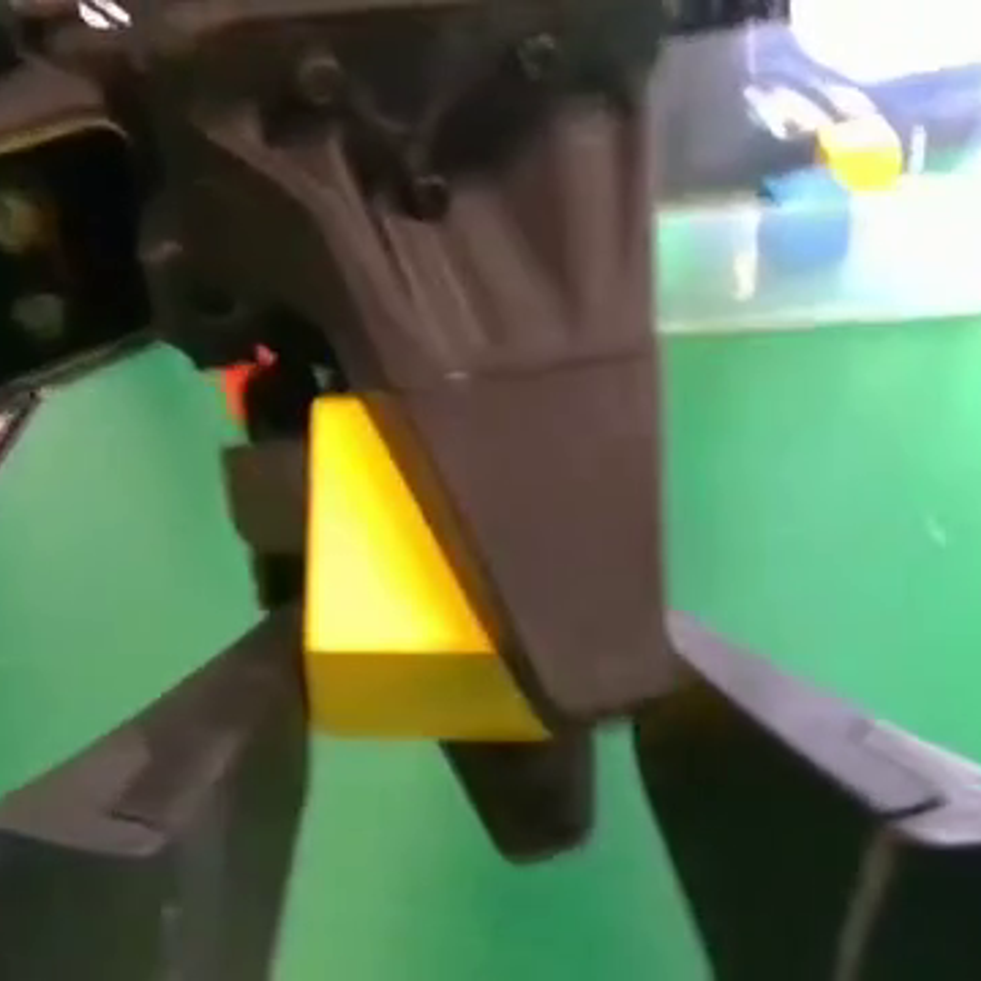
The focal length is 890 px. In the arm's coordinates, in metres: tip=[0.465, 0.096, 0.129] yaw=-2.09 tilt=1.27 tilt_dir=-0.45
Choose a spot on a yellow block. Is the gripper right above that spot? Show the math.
Yellow block: at (407, 668)
Going straight down, the gripper lands at: (481, 645)
Gap right in the picture ≈ -0.006 m
Gap up in the picture ≈ -0.015 m
Picture right, in the arm's axes = (cos(yaw), sin(yaw)) = (cos(-2.09), sin(-2.09)) = (-0.496, -0.868)
Picture up, in the arm's axes = (-sin(yaw), cos(yaw)) = (0.868, -0.496)
Move = gap right × picture right + gap up × picture up = -0.006 × (-0.496, -0.868) + (-0.015) × (0.868, -0.496) = (-0.010, 0.013) m
New position = tip + move = (0.465, 0.096) + (-0.010, 0.013) = (0.455, 0.109) m
Length of the move = √((-0.010)² + 0.013²) = 0.016 m
Lined up (within 0.02 m)? 0.016 < 0.02, so yes
